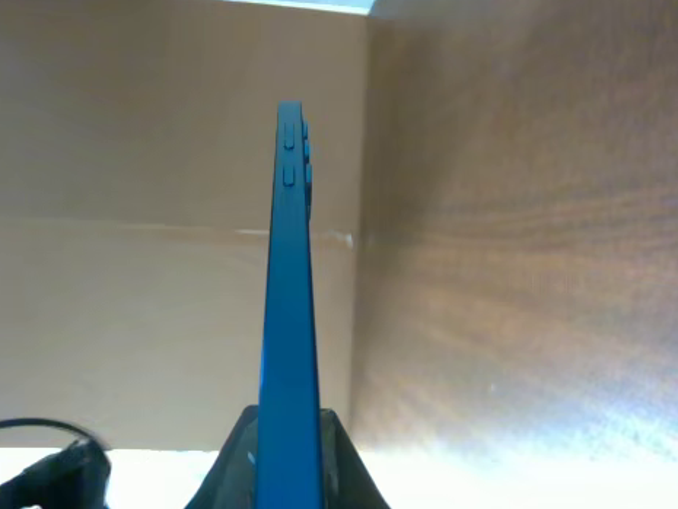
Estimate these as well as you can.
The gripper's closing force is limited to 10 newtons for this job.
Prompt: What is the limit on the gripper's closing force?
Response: The gripper's closing force is limited to 10 newtons.

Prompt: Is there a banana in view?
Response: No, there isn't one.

Prompt: Would point (118, 124) be farther from the viewpoint than the point @ (295, 273)? Yes or no?
Response: yes

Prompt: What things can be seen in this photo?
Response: A long blue object, a dark gripper, a black cable, a brown wood-grain surface and a tan surface.

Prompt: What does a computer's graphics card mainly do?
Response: It mainly handles the work of drawing images and video for the screen.

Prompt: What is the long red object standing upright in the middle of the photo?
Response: The long upright object in the middle is blue, not red, and it looks like a thin bar or the edge of a flat device with small raised buttons.

Prompt: What's the camera depth reading for point (563, 241) (m)?
Response: 0.342

Prompt: Less than 0.7 metres between the lens and point (481, 149)? Yes or no?
Response: yes

